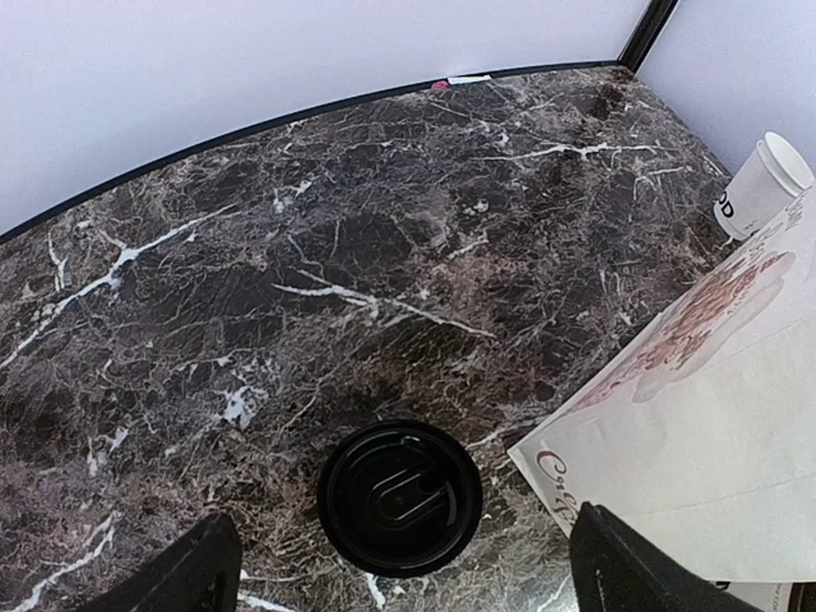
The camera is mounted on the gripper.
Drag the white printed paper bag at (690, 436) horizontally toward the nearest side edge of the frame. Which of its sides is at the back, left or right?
Left.

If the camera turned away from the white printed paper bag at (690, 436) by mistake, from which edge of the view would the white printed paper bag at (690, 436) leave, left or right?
Right.

